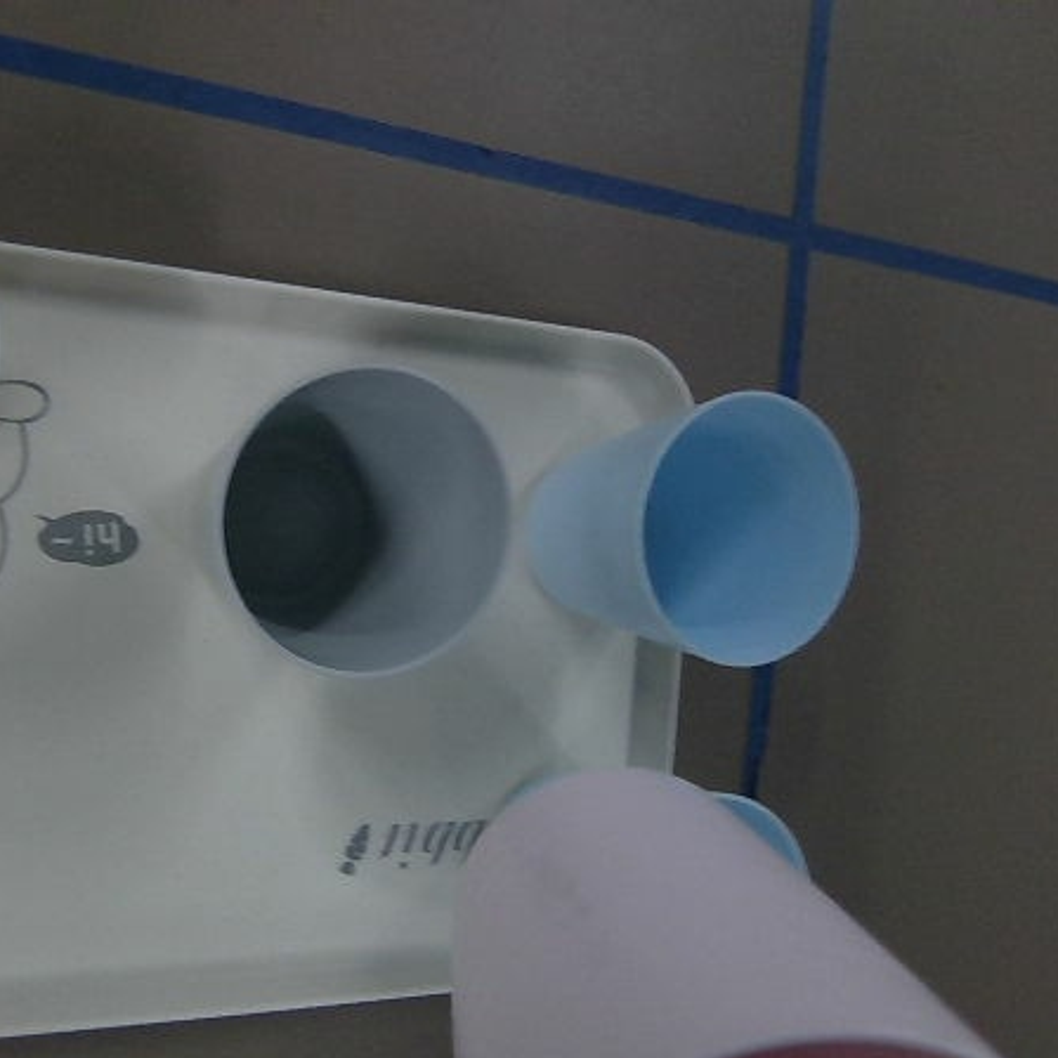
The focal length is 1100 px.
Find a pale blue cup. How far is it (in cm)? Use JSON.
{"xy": [624, 513], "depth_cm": 29.9}
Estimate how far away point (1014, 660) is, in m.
0.466
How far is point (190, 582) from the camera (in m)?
0.331
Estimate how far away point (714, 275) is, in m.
0.402
